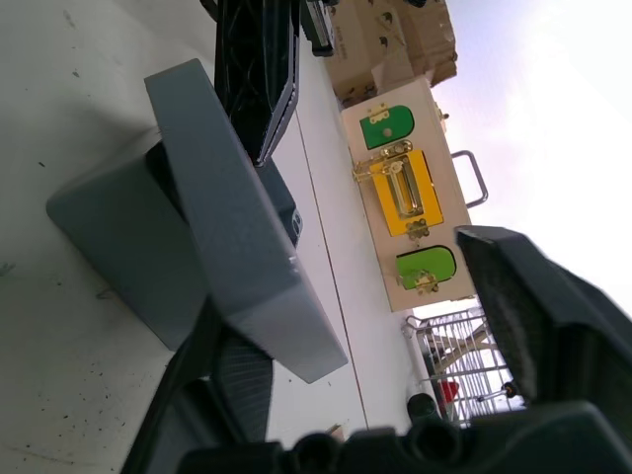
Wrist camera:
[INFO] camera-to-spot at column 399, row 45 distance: 23.7 inches
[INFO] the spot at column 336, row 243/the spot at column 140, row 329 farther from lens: the spot at column 336, row 243
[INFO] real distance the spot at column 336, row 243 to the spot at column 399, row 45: 15.9 inches
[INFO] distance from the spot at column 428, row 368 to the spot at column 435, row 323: 2.5 inches
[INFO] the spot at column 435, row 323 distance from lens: 21.2 inches
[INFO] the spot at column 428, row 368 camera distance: 21.0 inches
